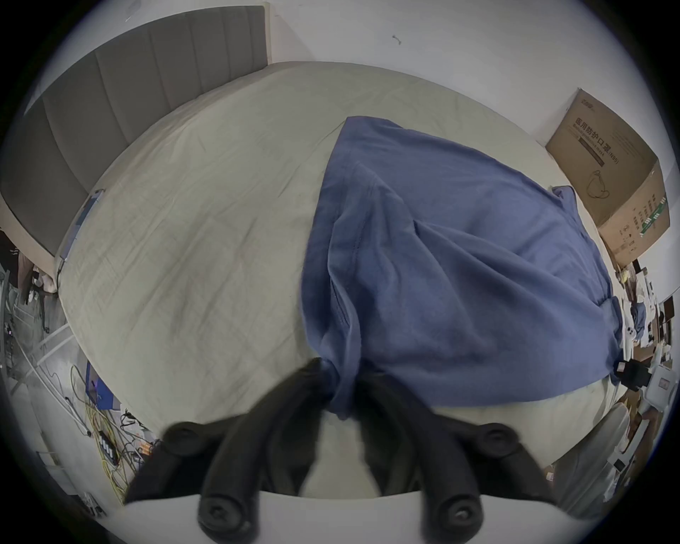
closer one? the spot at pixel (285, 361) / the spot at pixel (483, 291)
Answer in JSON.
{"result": "spot at pixel (285, 361)"}

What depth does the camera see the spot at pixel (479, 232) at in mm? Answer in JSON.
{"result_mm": 167}

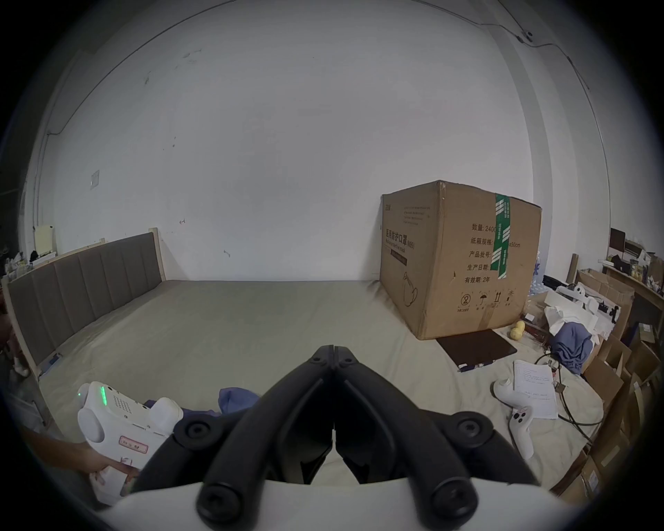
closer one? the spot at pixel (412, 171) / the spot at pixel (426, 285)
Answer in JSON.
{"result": "spot at pixel (426, 285)"}

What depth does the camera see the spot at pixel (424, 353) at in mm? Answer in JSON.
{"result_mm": 508}

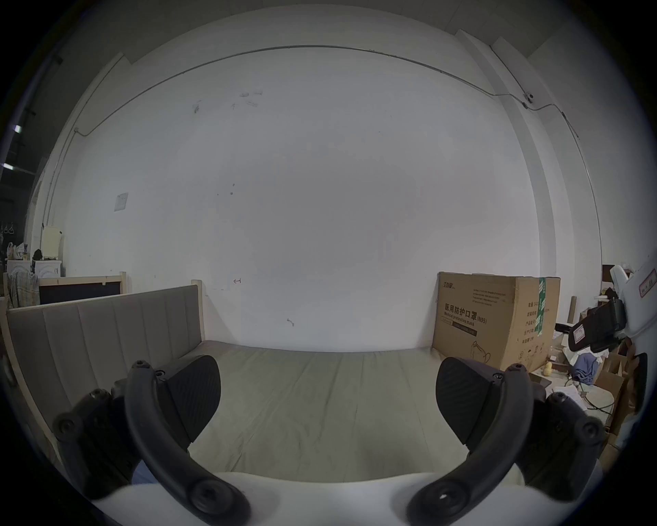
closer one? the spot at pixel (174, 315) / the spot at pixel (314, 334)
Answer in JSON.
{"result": "spot at pixel (174, 315)"}

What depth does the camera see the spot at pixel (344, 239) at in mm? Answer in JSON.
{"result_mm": 1118}

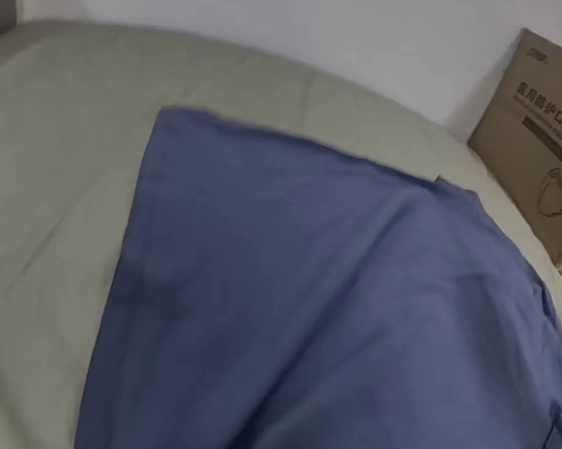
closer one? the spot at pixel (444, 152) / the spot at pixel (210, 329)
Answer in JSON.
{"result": "spot at pixel (210, 329)"}

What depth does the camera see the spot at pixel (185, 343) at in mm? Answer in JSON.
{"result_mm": 208}

